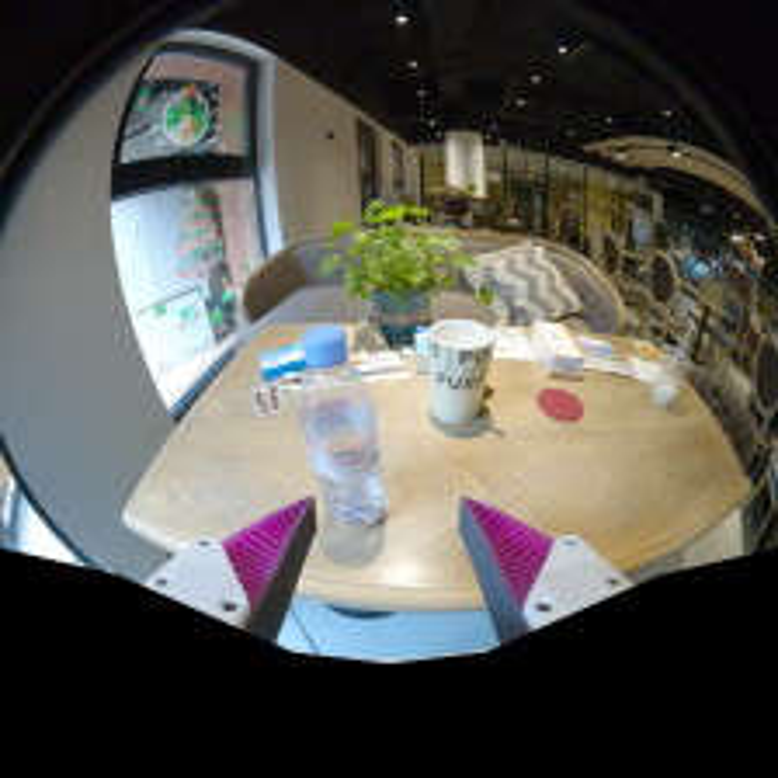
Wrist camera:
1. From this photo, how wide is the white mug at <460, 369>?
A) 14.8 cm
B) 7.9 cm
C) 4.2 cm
B
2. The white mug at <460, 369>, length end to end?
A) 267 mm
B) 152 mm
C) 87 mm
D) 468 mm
B
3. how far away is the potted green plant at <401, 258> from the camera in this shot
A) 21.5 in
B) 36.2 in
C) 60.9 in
A
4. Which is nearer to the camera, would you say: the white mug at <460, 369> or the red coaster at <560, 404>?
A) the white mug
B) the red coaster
A
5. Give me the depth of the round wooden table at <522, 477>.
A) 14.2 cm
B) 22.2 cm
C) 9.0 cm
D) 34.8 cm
D
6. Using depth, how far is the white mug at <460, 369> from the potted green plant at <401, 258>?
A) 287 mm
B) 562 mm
A
